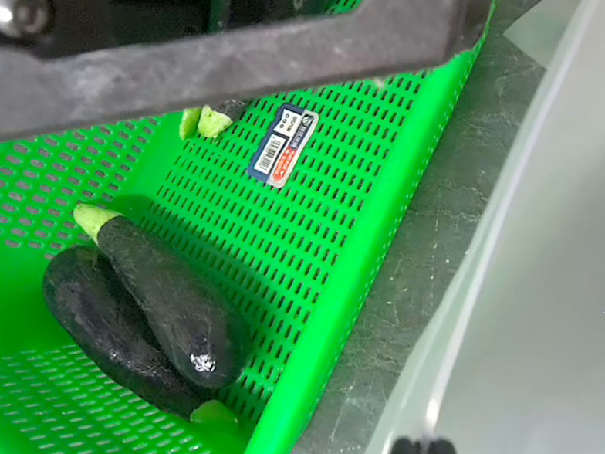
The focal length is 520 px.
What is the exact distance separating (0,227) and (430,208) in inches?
10.10

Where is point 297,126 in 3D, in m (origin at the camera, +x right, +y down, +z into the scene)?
(-0.001, -0.065, 0.360)

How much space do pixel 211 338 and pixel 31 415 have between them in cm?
8.8

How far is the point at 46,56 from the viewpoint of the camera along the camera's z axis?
0.281ft

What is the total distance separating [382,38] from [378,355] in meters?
0.249

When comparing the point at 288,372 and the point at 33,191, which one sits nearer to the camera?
the point at 288,372

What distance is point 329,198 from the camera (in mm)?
335

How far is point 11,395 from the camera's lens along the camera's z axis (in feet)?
1.045

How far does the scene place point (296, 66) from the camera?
0.076 m

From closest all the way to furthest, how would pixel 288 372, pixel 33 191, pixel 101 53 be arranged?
pixel 101 53 < pixel 288 372 < pixel 33 191

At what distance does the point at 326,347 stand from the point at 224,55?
0.496 ft

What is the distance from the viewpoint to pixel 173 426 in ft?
1.079

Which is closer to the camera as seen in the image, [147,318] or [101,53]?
[101,53]

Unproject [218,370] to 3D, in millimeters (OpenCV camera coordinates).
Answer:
(-39, 68, 298)

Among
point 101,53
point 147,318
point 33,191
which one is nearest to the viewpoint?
point 101,53

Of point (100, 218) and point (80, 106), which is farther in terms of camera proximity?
point (100, 218)

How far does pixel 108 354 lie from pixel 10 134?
0.269 metres

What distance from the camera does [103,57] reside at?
0.083m

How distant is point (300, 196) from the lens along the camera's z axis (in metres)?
0.345

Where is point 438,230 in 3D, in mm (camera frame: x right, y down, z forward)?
(81, 2, 302)

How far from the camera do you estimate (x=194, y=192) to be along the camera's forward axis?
388 mm

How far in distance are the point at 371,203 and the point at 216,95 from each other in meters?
0.143

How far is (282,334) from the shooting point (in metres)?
0.326
